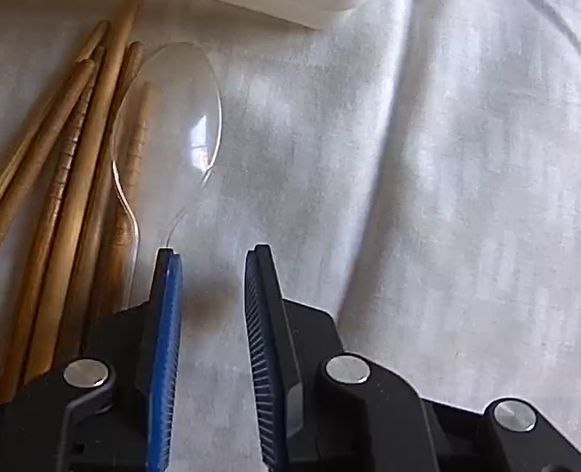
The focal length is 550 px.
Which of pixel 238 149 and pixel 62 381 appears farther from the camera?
pixel 238 149

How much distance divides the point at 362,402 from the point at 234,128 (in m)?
0.083

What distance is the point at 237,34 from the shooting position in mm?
142

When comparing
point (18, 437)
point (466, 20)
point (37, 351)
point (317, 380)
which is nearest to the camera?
point (18, 437)

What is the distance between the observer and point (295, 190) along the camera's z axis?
0.139 m

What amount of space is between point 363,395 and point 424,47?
10.4 cm

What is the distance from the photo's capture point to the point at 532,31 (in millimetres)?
152

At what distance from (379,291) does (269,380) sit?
0.193 feet

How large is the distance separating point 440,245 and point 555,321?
0.145 feet

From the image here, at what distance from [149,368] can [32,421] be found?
2.2cm

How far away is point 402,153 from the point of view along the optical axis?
14.3 cm

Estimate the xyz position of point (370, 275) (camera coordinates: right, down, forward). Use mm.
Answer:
(20, 10, 139)

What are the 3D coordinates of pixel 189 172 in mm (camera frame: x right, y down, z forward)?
(-26, -16, 137)

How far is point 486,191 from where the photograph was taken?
0.145 m

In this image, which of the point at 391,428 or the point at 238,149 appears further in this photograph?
the point at 238,149

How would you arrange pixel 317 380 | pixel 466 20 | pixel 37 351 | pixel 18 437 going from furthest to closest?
pixel 466 20
pixel 37 351
pixel 317 380
pixel 18 437

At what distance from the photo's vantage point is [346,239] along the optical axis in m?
0.140

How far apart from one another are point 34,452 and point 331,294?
88 millimetres

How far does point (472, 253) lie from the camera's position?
0.469ft

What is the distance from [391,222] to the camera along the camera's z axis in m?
0.141

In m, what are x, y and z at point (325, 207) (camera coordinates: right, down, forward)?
(0.009, -0.007, 0.140)

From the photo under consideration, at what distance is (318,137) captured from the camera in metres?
0.141

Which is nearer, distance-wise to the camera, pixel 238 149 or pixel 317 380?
pixel 317 380
